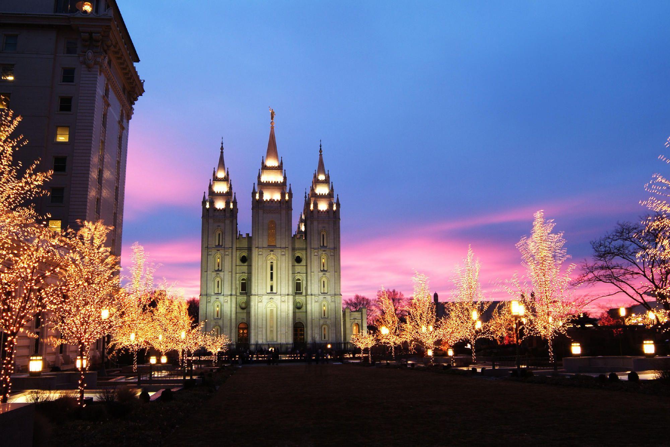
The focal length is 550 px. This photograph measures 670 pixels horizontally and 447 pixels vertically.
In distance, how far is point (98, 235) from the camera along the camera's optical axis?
27.4m

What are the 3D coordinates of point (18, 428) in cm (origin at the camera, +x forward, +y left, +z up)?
(754, 435, -282)

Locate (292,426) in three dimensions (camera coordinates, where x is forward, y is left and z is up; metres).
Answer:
(12.99, 1.00, -4.81)

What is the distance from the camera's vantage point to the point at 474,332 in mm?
40219

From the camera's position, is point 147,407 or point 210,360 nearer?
point 147,407

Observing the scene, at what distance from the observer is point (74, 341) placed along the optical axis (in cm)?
1845

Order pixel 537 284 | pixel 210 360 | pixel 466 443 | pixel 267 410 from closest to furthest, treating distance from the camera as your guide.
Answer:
pixel 466 443 → pixel 267 410 → pixel 537 284 → pixel 210 360

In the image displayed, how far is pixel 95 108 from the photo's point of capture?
41.2 metres

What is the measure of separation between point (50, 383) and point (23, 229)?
6.03 meters

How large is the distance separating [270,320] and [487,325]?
106 feet

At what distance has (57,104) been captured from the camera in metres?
41.0

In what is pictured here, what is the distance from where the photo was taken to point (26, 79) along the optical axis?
4078 cm

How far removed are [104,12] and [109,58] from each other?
372 centimetres

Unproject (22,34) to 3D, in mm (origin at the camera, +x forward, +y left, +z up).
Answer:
(41719, 23751, 14355)

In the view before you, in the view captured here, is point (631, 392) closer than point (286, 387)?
Yes

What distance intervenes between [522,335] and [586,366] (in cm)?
3136

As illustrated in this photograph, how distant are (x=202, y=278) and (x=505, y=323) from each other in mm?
41993

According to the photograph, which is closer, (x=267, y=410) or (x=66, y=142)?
(x=267, y=410)

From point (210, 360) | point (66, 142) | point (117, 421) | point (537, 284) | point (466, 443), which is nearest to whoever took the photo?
point (466, 443)

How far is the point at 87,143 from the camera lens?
4016 centimetres

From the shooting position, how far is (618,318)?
56969 millimetres

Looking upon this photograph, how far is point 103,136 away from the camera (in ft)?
144

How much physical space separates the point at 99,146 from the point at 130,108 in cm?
1175
